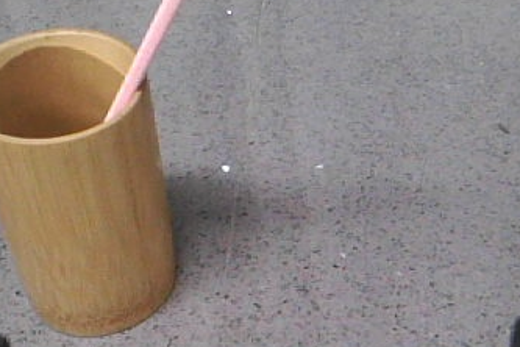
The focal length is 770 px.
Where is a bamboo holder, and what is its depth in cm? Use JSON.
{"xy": [75, 194], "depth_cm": 31.3}
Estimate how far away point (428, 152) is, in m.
0.482
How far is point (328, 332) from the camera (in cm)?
38.3
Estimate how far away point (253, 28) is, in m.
0.590
